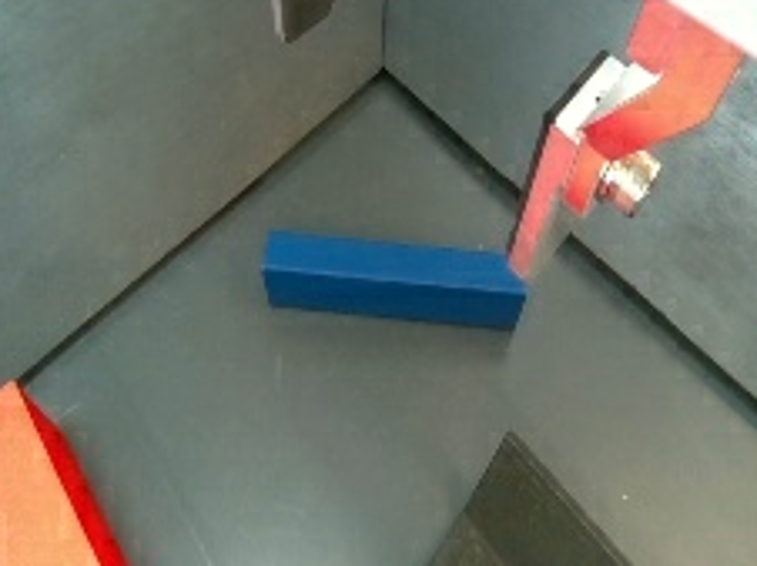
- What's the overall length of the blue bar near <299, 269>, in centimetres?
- 14.6cm
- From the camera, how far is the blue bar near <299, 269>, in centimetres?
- 29.6cm
